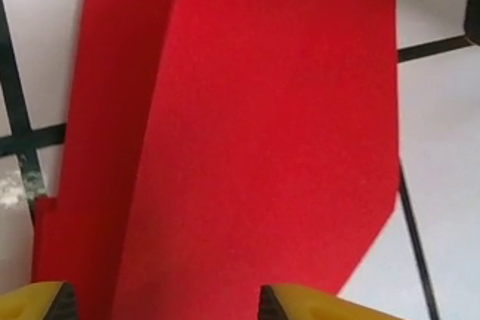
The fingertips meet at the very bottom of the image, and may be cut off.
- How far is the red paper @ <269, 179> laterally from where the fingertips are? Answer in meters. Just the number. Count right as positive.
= +0.024
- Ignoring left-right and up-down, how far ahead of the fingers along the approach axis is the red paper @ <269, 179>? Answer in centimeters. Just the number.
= 4.4
